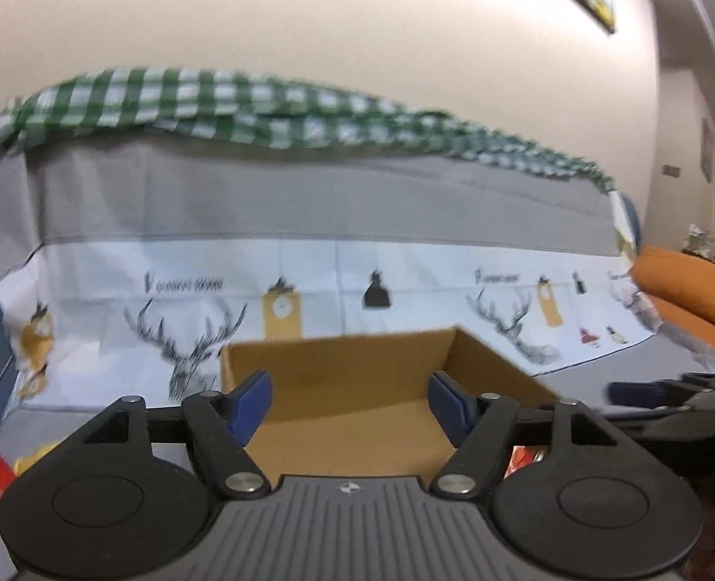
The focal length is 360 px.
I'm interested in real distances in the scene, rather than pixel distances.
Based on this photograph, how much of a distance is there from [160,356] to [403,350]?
0.344 m

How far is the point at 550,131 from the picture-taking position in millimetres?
979

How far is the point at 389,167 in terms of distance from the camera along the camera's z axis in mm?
628

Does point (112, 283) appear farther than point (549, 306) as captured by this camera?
No

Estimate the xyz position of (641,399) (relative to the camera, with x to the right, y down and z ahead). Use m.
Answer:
(0.187, 0.071, 0.174)

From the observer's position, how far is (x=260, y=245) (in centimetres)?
54.2

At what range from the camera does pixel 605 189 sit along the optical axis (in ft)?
3.255

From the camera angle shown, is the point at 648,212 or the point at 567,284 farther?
the point at 648,212

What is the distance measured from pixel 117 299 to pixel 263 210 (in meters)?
0.265

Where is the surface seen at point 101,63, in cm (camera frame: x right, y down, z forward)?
(-50.0, -44.9, 46.4)

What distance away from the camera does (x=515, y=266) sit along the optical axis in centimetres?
76.3

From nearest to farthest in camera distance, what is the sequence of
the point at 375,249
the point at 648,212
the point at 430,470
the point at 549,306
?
the point at 430,470 < the point at 375,249 < the point at 549,306 < the point at 648,212

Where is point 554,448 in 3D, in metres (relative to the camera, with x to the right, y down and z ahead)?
(0.043, 0.035, 0.065)

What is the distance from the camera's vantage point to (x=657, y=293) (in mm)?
913

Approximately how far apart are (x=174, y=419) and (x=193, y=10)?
0.786 m

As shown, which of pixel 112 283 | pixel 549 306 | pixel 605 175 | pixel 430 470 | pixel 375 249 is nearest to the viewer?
pixel 430 470

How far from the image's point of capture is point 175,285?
0.491 meters

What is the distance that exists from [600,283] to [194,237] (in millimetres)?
1060

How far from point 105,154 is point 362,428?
0.524 m

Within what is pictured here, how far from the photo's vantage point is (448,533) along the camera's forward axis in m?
0.046

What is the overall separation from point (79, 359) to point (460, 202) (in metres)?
0.735

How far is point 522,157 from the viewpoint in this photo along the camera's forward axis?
0.787m

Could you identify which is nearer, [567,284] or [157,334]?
[157,334]
